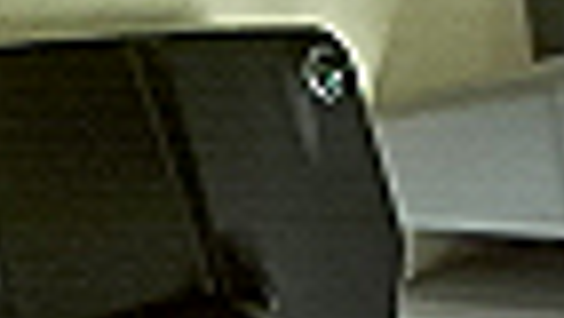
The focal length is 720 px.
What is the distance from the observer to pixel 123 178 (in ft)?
2.041

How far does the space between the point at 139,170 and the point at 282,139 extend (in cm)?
14.5

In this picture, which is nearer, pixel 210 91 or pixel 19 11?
pixel 210 91

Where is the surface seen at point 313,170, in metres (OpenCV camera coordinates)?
(0.029, 0.011, 0.713)

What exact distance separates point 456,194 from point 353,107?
1.247ft

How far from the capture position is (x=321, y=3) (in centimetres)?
116.0

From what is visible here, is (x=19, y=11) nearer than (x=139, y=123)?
No

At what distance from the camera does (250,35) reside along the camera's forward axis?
69.8 cm

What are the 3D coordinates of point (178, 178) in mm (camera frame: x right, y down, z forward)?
(-95, 18, 649)

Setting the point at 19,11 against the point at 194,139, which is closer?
the point at 194,139

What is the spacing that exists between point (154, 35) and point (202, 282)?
23.0 cm

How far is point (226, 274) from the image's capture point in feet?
2.063

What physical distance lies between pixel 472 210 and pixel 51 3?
647 millimetres

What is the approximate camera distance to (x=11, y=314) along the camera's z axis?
501mm

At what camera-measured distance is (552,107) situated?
0.935m

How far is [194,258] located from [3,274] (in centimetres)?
17.0

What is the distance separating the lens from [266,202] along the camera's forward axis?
2.196 feet

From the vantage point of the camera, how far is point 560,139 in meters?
0.934

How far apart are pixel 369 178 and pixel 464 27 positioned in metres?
0.732

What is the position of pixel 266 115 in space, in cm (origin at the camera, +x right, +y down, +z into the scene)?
(-1.7, -4.2, 69.2)

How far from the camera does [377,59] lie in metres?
1.233
